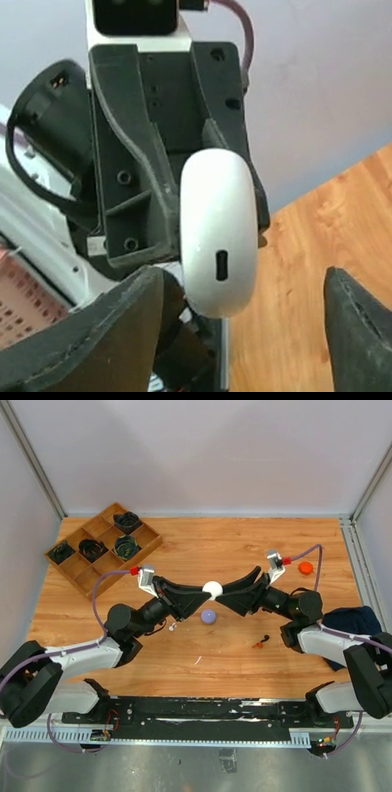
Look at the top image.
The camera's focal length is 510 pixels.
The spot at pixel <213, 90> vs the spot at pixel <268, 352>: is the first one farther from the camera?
no
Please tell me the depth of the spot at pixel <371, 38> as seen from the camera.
28.0 in
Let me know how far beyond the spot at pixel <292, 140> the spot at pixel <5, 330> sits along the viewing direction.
5.5 in
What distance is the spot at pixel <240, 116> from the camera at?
8.6 in
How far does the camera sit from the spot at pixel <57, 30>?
29.0 in
